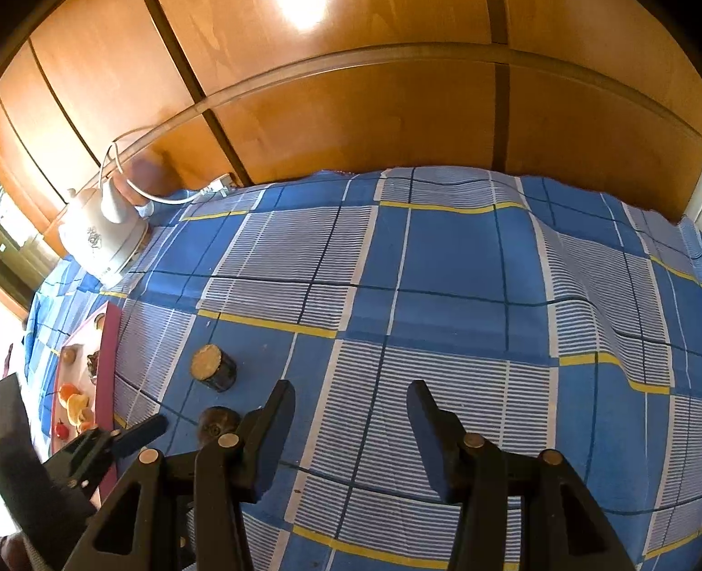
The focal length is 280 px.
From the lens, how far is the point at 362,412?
7.17 inches

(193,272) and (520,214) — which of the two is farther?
(193,272)

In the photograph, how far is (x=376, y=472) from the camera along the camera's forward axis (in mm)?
155

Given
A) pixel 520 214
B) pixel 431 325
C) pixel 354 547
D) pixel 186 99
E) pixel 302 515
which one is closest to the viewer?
pixel 354 547

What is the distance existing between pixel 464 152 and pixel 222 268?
33.0 centimetres

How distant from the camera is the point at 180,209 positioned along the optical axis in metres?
0.45

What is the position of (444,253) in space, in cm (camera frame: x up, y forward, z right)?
(3.0, 24.5, 8.5)

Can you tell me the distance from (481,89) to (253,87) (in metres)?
0.28

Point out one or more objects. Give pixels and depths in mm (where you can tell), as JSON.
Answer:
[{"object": "dark fruit", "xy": [217, 421], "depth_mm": 177}, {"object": "cylinder", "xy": [213, 360], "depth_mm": 207}, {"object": "white kettle", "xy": [100, 239]}, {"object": "wooden wardrobe", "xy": [356, 106], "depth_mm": 293}]

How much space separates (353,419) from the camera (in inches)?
7.12

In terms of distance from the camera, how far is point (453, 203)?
0.28 meters

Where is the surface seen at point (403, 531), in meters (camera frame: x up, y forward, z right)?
(-0.154, 0.125, 0.034)

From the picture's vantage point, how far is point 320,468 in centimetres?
16.3

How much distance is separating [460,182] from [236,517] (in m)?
0.34

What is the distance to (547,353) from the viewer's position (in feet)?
0.56

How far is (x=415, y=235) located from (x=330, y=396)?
0.17m

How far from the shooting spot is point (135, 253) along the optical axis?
386 mm

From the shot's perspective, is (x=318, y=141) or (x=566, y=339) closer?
(x=566, y=339)
